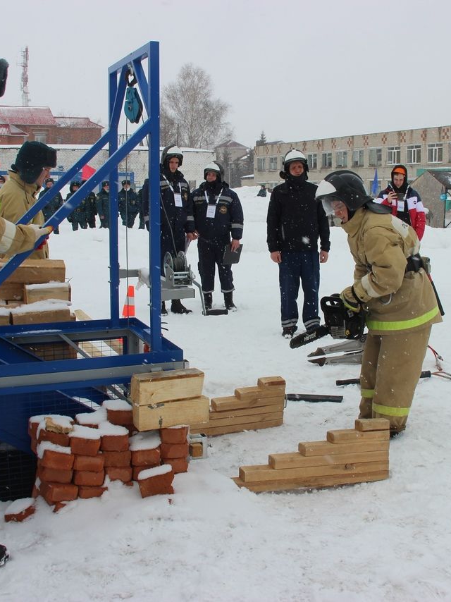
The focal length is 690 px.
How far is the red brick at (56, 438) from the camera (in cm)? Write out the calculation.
Edges: (39, 435), (69, 441)
Physical size ≈ 15.0 cm
Size in pixels = √((69 - 39)² + (441 - 435)²) = 31 px
Depth = focal length · physical size / size in pixels = 690 · 15.0 / 31 = 333.9 cm
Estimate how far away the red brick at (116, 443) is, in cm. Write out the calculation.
Edges: (100, 444), (129, 443)
Physical size ≈ 14.0 cm
Size in pixels = √((129 - 100)² + (444 - 443)²) = 29 px
Depth = focal length · physical size / size in pixels = 690 · 14.0 / 29 = 333.1 cm
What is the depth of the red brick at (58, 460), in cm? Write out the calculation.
Edges: (40, 457), (73, 462)
Physical size ≈ 15.8 cm
Size in pixels = √((73 - 40)² + (462 - 457)²) = 33 px
Depth = focal length · physical size / size in pixels = 690 · 15.8 / 33 = 330.4 cm
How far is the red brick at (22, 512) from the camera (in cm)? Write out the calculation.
Edges: (5, 510), (36, 510)
Physical size ≈ 14.7 cm
Size in pixels = 36 - 5 = 31 px
Depth = focal length · physical size / size in pixels = 690 · 14.7 / 31 = 327.2 cm
